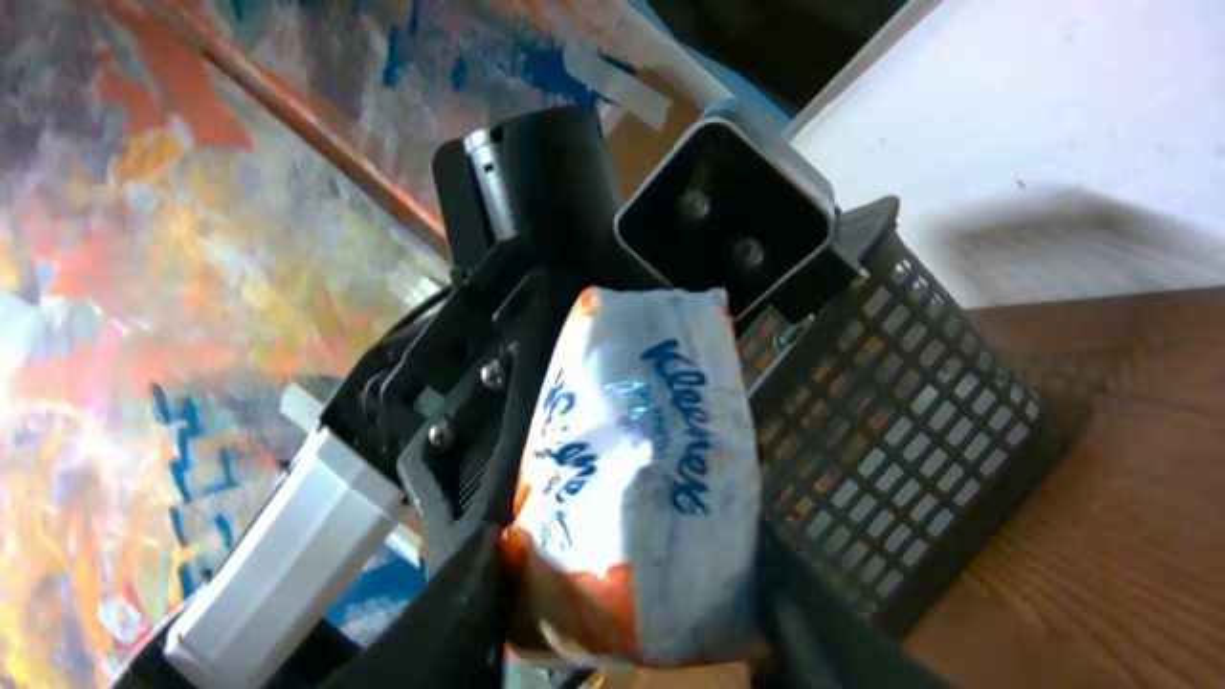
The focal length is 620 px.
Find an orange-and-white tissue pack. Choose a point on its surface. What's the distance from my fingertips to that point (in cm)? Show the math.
Where the fingertips would meet: at (605, 570), depth ≈ 9.5 cm
Orange-and-white tissue pack: at (632, 534), depth ≈ 7.2 cm
Ahead = object depth − fingertip depth = 7.2 − 9.5 = -2.3 cm
Right of the fingertips ≈ 0.3 cm
Down from the fingertips ≈ -1.2 cm
Total distance = √(ahead² + right² + down²) = √((-2.3)² + 0.3² + (-1.2)²) = 2.6 cm
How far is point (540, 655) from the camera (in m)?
0.086
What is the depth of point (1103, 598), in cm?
44.4
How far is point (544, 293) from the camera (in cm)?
15.3
